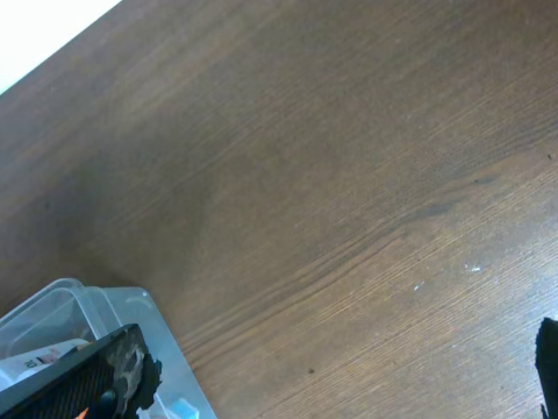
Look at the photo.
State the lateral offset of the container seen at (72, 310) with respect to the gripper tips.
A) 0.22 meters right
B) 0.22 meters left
B
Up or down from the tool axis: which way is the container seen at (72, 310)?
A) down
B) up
A
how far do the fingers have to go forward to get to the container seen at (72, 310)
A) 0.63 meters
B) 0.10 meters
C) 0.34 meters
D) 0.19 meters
D
